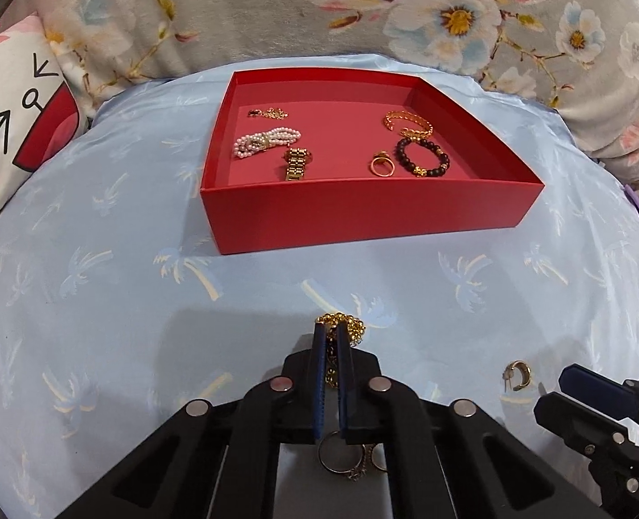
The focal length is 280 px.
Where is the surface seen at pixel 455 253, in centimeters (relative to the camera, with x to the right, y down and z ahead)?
(9.2, -0.4, 17.0)

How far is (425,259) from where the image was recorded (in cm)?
16.5

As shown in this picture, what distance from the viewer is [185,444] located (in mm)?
52

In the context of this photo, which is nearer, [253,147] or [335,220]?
[335,220]

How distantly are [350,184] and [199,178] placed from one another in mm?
138

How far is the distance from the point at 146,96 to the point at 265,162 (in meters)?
0.276

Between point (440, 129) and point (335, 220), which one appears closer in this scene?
point (335, 220)

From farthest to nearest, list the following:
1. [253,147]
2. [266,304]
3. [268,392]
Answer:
[253,147], [266,304], [268,392]

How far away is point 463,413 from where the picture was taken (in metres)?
0.060

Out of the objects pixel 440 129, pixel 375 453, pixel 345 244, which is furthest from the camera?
pixel 440 129

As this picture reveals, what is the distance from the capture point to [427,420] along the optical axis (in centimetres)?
6.0

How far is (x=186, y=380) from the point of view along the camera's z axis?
0.110 m

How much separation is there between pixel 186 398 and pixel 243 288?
0.066m

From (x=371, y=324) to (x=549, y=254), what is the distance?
18.5 centimetres

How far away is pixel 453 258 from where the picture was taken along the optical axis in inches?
6.59

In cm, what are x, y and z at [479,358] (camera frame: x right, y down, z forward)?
(8.6, 5.4, 12.4)

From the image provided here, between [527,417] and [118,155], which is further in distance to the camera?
[118,155]

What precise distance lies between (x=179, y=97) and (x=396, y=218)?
335 millimetres

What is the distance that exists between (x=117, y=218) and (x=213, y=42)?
0.349 m

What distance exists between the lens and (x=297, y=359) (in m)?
0.096

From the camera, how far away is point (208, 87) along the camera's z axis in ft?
1.008

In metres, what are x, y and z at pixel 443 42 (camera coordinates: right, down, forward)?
(0.217, -0.391, 0.337)

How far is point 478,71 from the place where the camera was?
38.6 cm
